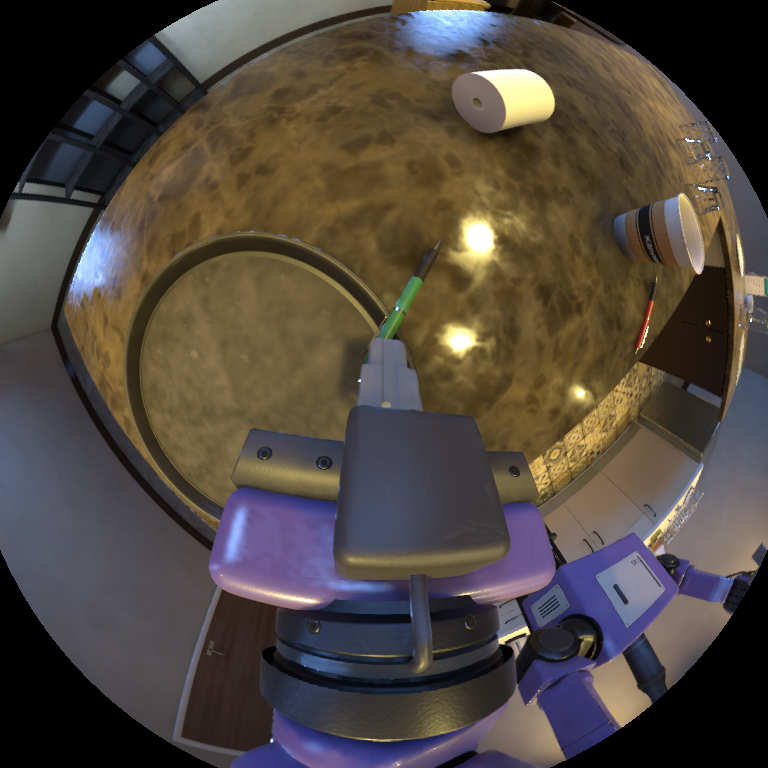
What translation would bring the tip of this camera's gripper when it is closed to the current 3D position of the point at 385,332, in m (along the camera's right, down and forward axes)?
(0.000, -0.019, 0.014)

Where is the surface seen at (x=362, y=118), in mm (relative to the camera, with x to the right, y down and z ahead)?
(-20, -250, 142)

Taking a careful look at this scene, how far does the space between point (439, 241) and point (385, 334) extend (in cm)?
9.7

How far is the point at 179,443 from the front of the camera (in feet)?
0.765

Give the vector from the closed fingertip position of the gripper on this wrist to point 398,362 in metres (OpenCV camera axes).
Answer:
(0.007, 0.005, -0.028)

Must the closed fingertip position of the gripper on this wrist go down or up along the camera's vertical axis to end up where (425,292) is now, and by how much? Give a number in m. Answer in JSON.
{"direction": "up", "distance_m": 0.062}

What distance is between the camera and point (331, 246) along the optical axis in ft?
0.612

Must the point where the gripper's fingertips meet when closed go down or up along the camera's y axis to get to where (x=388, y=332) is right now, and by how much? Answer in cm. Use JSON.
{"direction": "up", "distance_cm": 1.9}

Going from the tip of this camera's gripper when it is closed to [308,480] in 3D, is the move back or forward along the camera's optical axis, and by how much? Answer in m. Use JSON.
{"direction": "back", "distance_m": 0.096}

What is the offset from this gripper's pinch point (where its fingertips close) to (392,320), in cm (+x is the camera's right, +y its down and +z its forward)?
(0.5, -2.8, 1.5)

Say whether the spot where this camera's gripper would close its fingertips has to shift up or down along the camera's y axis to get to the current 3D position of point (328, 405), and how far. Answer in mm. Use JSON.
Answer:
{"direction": "down", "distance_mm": 36}

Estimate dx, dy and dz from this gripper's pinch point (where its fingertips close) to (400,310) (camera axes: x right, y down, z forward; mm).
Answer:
(11, -36, 16)

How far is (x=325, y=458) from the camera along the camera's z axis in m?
0.068

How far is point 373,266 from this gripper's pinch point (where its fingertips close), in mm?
90

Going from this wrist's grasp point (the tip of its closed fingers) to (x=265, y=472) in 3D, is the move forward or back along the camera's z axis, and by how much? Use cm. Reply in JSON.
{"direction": "back", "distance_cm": 9.7}

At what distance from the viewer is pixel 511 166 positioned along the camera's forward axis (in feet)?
0.532

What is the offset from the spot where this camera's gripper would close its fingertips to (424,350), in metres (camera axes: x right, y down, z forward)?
(0.035, -0.013, 0.063)

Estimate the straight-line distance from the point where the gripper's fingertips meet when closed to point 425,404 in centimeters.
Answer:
9.6
